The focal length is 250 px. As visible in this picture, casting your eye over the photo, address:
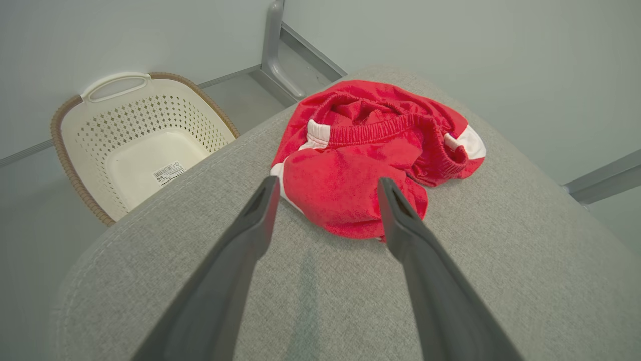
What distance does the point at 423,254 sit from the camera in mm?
70

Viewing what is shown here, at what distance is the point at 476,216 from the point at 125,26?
0.57 m

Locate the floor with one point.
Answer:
[30, 225]

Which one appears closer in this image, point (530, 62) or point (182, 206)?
point (182, 206)

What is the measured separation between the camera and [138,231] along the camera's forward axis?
0.17 meters

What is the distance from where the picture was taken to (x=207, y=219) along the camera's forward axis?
18.3 centimetres

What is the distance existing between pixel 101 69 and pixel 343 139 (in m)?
0.47

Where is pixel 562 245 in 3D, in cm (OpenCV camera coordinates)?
(26.7, 8.1, 25.9)

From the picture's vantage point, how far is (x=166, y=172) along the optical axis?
551 millimetres

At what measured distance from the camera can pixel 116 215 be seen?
37.9 cm

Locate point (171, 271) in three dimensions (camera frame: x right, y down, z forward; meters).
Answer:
(-0.100, 0.066, 0.162)

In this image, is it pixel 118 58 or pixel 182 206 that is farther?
pixel 118 58

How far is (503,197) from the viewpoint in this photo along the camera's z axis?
0.891 feet

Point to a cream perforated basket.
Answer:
(150, 118)

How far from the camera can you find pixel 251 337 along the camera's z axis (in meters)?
0.15

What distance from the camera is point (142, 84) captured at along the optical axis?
474 millimetres

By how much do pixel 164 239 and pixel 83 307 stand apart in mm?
59

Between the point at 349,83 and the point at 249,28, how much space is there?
16.41 inches

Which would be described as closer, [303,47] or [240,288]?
[240,288]
